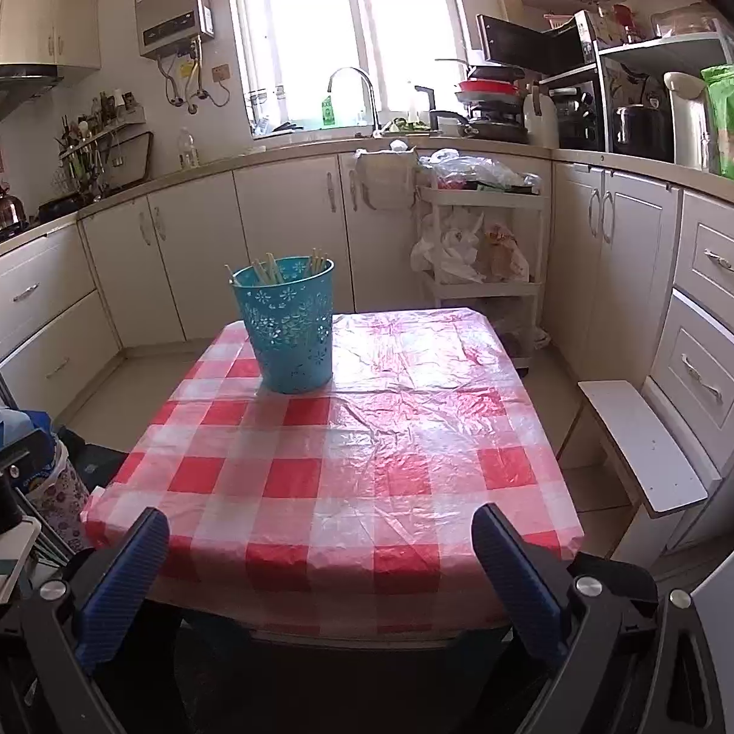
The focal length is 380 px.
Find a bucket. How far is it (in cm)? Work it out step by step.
Position in the image: (288, 333)
Endpoints: (244, 324), (332, 322)
Apparent size = √((332 − 244)² + (324 − 322)²) = 88 px
Physical size ≈ 11.2 cm
Depth = focal length × physical size ÷ apparent size = 380 × 11.2 ÷ 88 = 48.4 cm
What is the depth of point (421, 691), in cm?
50.1
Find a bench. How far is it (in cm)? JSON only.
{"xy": [640, 443], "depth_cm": 52.8}
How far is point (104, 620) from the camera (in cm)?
6.7
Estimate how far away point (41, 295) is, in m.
1.093
